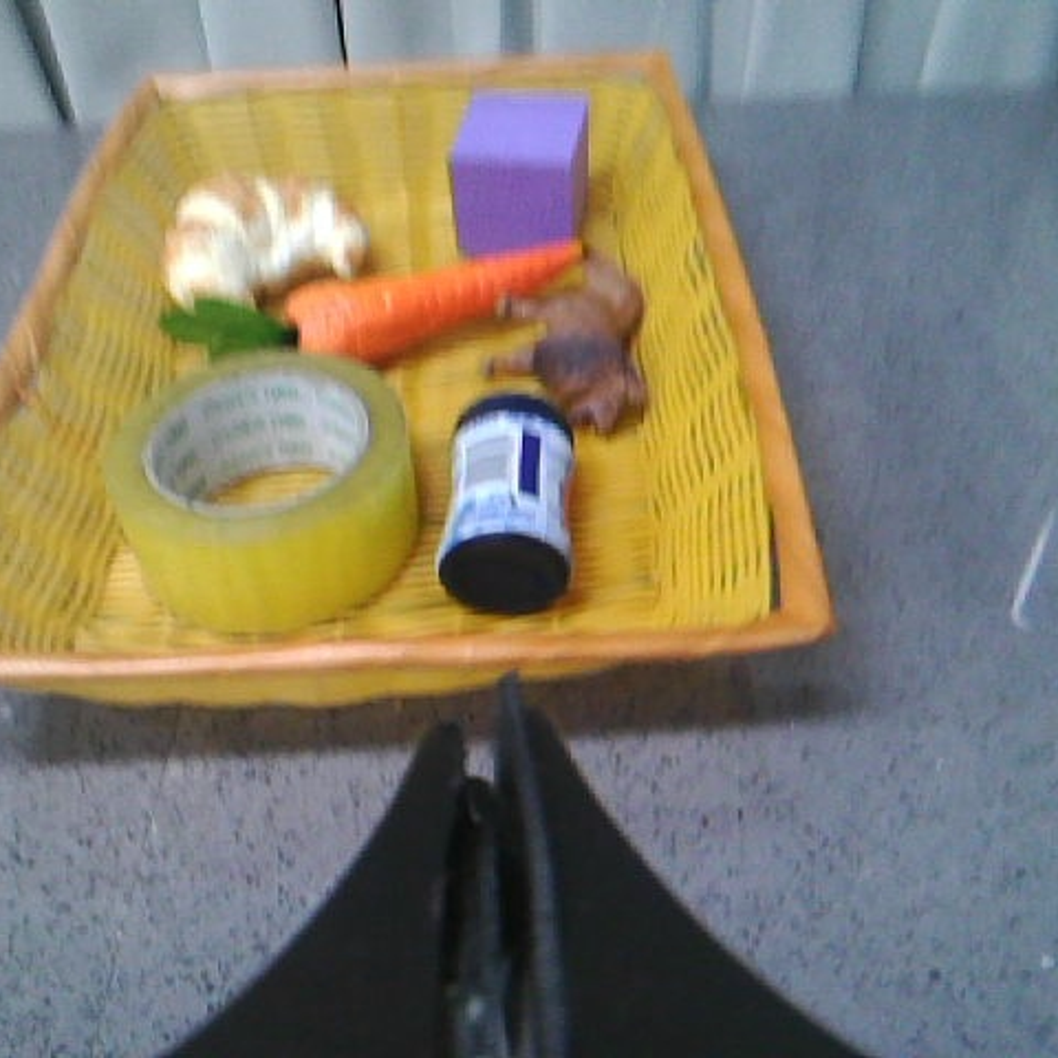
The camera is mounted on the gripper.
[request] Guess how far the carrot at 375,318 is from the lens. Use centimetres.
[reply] Approx. 47.9 cm.
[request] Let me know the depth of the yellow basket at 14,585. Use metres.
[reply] Approx. 0.378 m.
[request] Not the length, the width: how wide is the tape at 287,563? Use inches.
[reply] Approx. 4.0 in.
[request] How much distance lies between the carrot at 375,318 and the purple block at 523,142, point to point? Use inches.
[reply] Approx. 4.5 in.
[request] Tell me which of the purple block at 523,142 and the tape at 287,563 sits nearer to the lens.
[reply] The tape.
